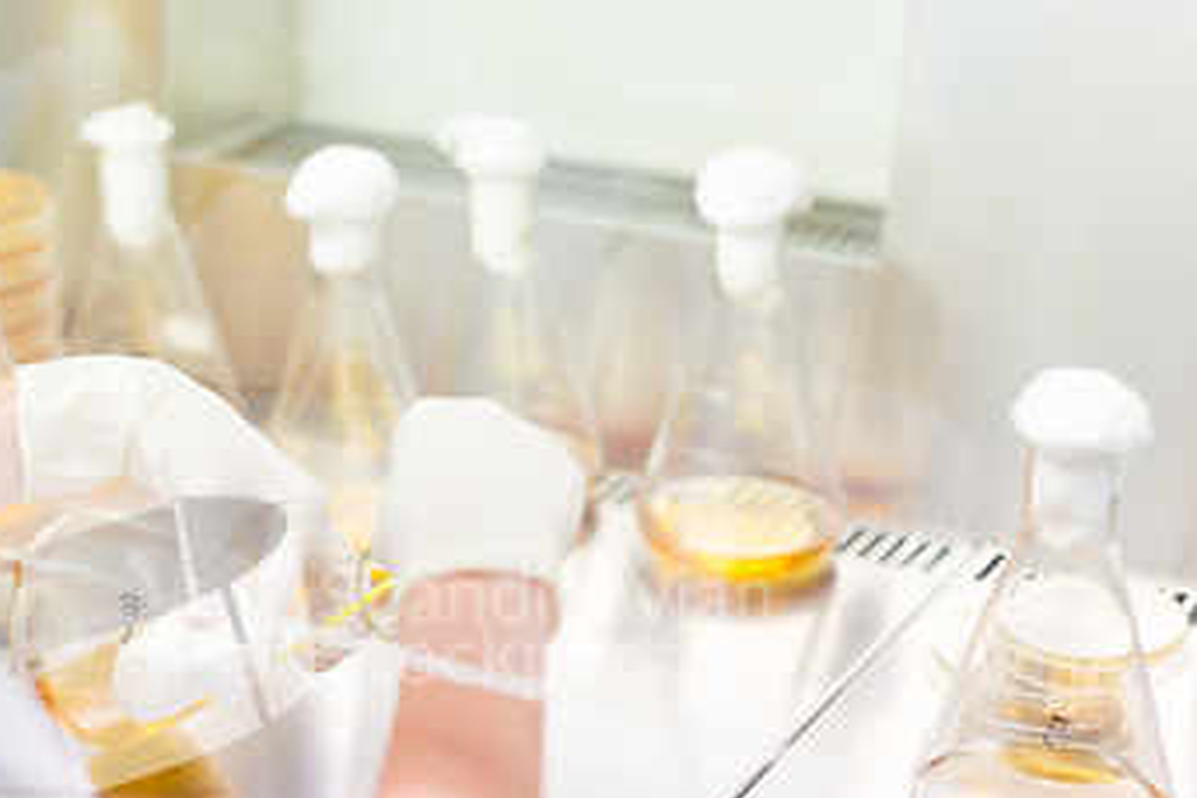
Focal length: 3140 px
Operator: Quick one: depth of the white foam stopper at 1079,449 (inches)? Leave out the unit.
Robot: 45.4
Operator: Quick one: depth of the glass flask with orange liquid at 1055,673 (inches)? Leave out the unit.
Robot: 48.2
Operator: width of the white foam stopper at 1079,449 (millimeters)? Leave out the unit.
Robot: 44
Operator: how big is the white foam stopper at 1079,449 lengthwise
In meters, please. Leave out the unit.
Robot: 0.066
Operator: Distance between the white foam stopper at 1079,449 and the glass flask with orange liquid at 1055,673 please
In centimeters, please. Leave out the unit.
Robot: 11.0
